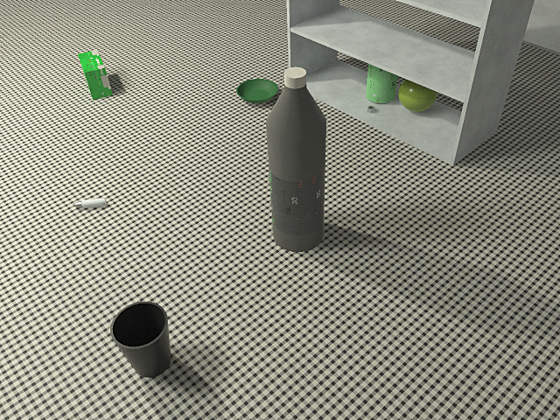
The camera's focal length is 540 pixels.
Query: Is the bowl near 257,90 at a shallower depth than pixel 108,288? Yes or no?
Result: No.
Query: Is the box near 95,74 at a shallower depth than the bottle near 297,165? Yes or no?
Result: No.
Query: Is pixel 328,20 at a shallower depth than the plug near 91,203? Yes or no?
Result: No.
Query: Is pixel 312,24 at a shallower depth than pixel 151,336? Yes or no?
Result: No.
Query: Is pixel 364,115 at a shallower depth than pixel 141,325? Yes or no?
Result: No.
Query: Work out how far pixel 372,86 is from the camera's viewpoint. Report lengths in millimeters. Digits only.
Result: 1196
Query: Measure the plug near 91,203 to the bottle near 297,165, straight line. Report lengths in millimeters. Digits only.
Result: 436
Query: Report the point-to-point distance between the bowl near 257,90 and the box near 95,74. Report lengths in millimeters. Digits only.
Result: 377
